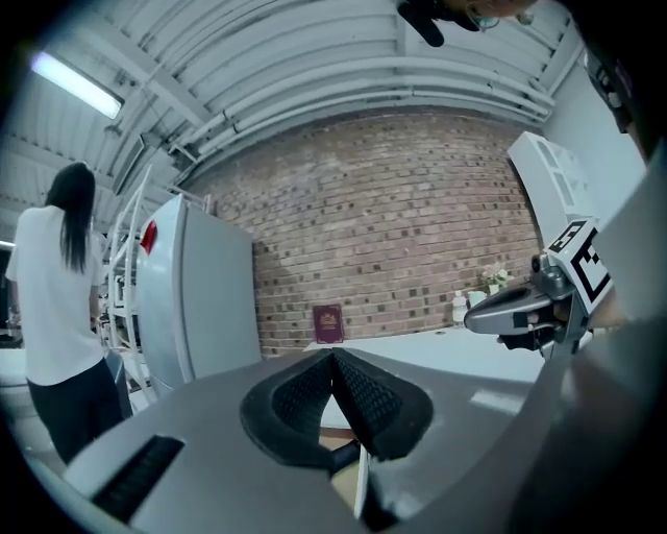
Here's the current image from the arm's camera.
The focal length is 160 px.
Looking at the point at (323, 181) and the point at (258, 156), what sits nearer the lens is the point at (323, 181).
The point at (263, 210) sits 1.110 meters from the camera.
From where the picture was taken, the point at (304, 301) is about 0.972 meters away.
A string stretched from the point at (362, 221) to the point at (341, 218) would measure 0.134 meters.
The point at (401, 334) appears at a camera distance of 0.835 meters.
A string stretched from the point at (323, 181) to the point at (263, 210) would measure 0.503 meters.
